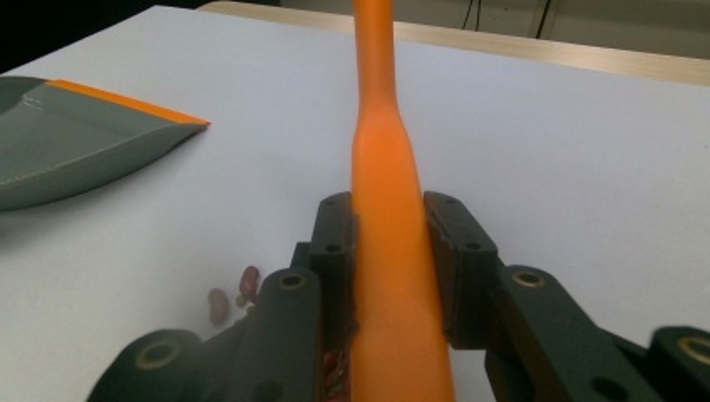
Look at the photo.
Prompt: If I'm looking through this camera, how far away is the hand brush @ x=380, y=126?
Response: 10.0 centimeters

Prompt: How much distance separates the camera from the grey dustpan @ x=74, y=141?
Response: 25.5 centimeters

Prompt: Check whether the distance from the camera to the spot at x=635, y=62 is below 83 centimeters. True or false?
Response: true

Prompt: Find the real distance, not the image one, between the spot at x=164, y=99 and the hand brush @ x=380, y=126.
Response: 26.2 centimeters

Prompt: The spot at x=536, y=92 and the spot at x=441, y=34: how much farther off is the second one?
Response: 13.3 centimeters

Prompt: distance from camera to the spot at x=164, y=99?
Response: 29.6 centimeters

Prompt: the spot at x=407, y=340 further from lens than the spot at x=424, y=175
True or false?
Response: false

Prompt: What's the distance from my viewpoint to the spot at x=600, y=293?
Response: 15.8 centimeters

